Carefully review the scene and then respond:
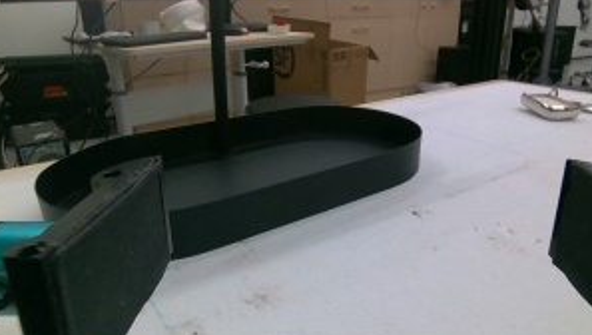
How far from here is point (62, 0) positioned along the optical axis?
147.9cm

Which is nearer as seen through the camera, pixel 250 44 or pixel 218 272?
pixel 218 272

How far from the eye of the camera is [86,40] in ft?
5.09

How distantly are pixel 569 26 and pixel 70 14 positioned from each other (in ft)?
12.07

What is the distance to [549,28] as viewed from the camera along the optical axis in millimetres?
3149

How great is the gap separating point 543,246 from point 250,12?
232.1 centimetres

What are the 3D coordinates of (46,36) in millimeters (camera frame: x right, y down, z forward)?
(-1483, -780, 2602)

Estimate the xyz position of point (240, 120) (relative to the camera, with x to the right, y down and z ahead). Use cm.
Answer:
(-5.1, -4.4, 40.3)

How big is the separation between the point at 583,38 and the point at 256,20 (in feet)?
10.44

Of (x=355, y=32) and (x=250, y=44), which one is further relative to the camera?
(x=355, y=32)

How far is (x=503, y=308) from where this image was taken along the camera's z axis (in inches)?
7.74

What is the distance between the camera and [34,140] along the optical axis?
1.49 m

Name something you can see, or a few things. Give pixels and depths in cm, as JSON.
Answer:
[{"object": "tray", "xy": [244, 170], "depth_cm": 36.3}]

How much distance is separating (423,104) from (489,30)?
1.08m

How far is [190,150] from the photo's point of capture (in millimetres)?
381

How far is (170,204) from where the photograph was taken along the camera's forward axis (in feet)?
1.01

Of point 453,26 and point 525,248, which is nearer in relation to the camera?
point 525,248

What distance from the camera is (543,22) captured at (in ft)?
11.12
